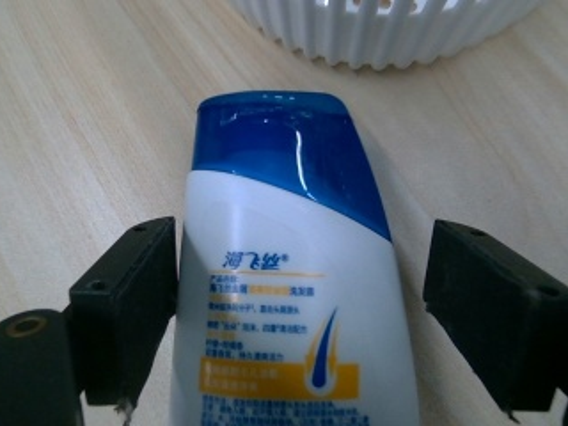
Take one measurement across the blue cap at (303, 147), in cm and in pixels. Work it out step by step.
True size ~ 4.7 cm
Edge pixels: (199, 110), (370, 171)
Size in pixels = sqrt((370 - 199)**2 + (171 - 110)**2) = 182 px
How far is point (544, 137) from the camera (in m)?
0.121
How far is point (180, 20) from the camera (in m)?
0.140
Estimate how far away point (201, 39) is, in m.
0.138
